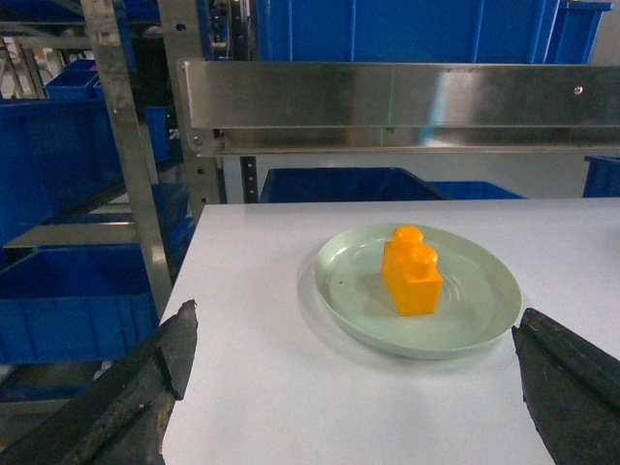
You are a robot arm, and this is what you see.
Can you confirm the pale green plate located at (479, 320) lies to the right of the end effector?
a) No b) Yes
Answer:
b) Yes
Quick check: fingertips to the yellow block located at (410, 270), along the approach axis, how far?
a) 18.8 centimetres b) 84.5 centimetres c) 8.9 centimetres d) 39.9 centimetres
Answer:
a) 18.8 centimetres
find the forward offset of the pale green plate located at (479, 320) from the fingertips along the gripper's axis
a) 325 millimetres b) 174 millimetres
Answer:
b) 174 millimetres
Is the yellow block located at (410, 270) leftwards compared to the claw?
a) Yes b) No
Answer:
b) No
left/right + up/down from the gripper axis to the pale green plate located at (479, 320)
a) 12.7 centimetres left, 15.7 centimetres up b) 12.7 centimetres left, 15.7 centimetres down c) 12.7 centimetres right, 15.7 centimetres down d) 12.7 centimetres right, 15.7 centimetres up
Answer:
c) 12.7 centimetres right, 15.7 centimetres down
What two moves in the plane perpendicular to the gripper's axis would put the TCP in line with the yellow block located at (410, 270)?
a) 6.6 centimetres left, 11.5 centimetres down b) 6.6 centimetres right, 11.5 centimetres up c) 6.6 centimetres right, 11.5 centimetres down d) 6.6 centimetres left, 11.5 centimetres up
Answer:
c) 6.6 centimetres right, 11.5 centimetres down
